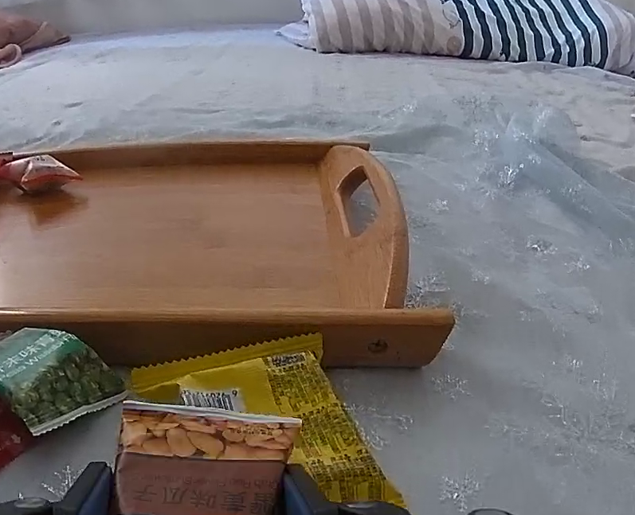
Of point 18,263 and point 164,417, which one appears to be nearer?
point 164,417

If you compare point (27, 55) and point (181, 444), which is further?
point (27, 55)

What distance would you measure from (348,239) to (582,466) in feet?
0.557

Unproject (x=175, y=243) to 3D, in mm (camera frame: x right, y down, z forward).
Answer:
(-80, -8, 332)

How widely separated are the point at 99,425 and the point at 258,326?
7.2 cm

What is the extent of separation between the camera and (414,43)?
3.835 ft

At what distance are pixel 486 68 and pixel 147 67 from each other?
633mm

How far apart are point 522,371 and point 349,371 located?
0.253 ft

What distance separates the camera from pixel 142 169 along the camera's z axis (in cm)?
43.9

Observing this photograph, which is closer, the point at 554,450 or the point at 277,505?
the point at 277,505

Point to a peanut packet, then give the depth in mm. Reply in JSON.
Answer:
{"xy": [203, 462], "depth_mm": 130}

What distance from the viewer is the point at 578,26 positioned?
1.245 meters

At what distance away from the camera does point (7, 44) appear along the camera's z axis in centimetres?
133.1

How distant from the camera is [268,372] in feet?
0.694

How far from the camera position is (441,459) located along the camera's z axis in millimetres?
200

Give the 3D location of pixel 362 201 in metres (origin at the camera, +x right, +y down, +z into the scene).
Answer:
(0.029, -0.036, 0.383)

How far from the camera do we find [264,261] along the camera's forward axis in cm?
31.6

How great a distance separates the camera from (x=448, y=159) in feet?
1.639
